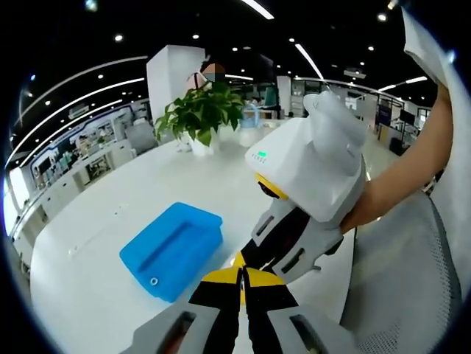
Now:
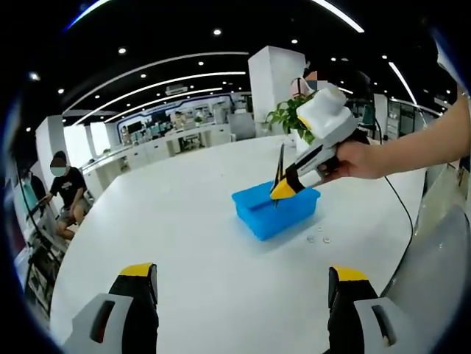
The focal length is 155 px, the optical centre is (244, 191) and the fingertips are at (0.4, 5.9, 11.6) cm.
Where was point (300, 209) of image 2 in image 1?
[202, 245]
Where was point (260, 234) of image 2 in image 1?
[163, 296]
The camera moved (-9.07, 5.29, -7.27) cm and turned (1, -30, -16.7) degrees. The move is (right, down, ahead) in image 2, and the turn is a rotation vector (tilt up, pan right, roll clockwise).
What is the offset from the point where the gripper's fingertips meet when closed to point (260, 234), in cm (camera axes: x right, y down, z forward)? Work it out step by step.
Same point in image 1: (163, 296)
Lens distortion: too large to triangulate
Depth ~ 28.3 cm
Right of the camera ~ 3.0 cm
Down from the camera ~ 8.1 cm
Offset = (right, down, depth) - fingertips = (3.0, 8.1, 28.3) - (0.4, 5.9, 11.6) = (2.6, 2.2, 16.7) cm
Between the fingers? no
